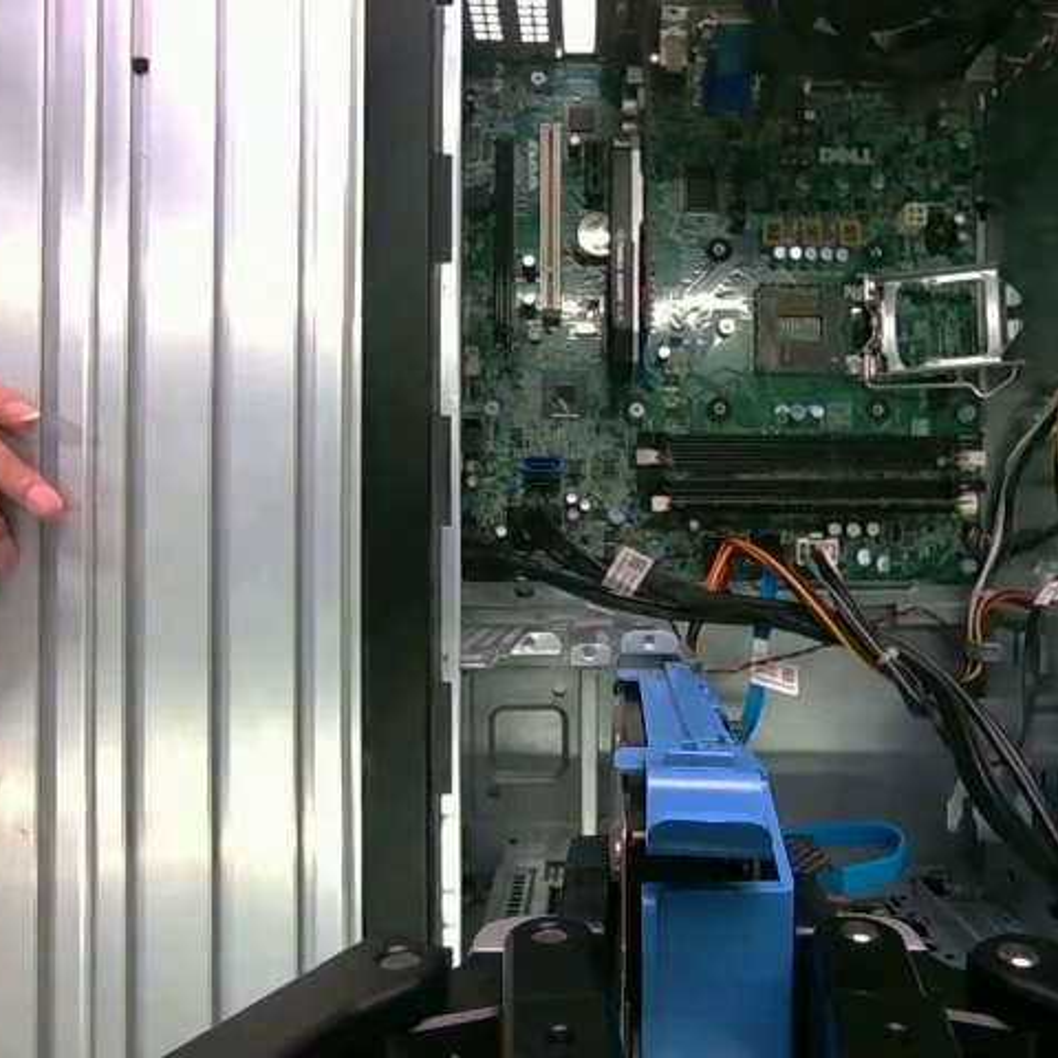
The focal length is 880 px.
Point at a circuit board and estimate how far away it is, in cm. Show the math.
Pixel: (785, 197)
Endpoints: (713, 545), (727, 106)
Span in the image = sqrt((727 - 713)^2 + (545 - 106)^2) = 439 px
True span: about 21.0 cm
Depth = focal length * true span / span in the image = 880 * 21.0 / 439 = 42.1 cm
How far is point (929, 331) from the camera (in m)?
0.416
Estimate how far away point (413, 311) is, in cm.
24.7
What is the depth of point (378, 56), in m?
0.247
